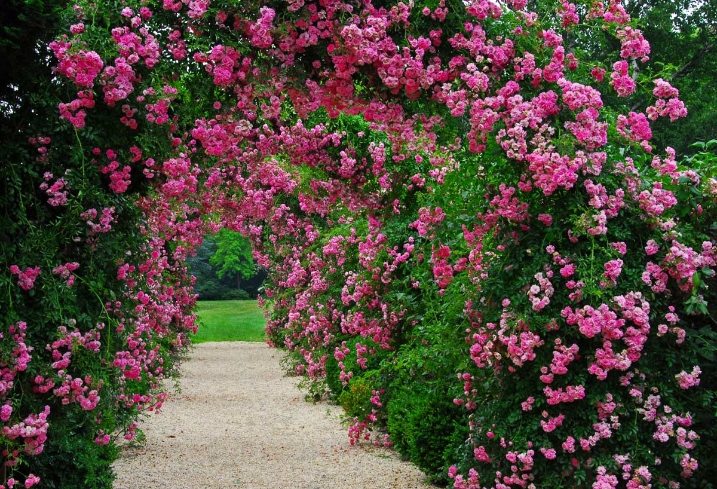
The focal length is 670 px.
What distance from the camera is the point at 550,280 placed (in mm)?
3486

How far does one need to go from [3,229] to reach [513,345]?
255 centimetres

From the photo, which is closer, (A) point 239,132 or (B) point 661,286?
(B) point 661,286

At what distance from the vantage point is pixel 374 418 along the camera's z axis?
6410mm

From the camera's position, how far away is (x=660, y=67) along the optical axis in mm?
19266

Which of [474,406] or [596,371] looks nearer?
[596,371]

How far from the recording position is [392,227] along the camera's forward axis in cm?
720

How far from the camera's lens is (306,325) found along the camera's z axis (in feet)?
31.3

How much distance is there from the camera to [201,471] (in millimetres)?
5762

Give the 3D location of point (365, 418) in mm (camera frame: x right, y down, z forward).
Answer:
(74, 1721, 6688)

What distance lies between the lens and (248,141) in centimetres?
571

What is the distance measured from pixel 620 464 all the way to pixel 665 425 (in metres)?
0.29

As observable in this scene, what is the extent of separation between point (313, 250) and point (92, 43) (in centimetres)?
739

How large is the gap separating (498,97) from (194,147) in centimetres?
196

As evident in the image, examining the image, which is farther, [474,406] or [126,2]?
[474,406]

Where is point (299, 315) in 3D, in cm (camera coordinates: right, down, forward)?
(-85, 102, 960)

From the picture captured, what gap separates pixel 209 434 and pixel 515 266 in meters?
4.85

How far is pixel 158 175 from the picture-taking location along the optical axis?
3.80 m

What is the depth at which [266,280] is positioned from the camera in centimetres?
1419

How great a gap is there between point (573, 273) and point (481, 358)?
2.33 feet

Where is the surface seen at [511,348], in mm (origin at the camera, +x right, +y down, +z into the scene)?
(772, 525, 3398)
